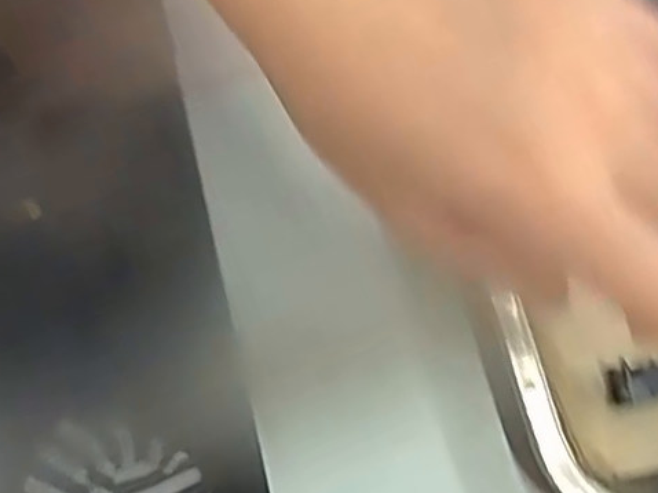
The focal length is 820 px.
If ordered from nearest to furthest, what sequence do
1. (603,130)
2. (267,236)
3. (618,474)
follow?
(603,130), (618,474), (267,236)

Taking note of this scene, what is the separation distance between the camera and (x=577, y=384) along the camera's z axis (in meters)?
0.29

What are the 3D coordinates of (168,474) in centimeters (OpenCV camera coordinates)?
(-7.8, 10.9, 41.7)

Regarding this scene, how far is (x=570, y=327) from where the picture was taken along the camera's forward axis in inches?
11.38

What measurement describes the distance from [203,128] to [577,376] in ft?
0.54

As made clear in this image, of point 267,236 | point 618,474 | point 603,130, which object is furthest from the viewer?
point 267,236

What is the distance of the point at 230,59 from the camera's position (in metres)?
0.30

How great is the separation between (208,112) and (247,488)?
8.22 inches

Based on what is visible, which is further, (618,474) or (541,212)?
(618,474)

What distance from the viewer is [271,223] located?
322mm

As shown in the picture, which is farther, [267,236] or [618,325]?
[267,236]

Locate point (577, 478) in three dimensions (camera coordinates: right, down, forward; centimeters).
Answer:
(7.8, 7.2, 26.1)

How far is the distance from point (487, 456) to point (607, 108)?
17.1 centimetres

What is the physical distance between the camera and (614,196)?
17.3 centimetres

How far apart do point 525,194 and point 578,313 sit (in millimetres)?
126

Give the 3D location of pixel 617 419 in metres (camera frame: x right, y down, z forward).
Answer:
(0.099, 0.058, 0.283)

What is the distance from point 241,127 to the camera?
0.31 metres

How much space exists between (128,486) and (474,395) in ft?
0.63

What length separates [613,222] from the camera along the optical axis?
0.576 ft

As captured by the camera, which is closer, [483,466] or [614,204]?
[614,204]

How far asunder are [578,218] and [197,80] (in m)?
0.17

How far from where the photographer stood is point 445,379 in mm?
310

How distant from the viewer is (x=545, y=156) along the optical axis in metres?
0.17
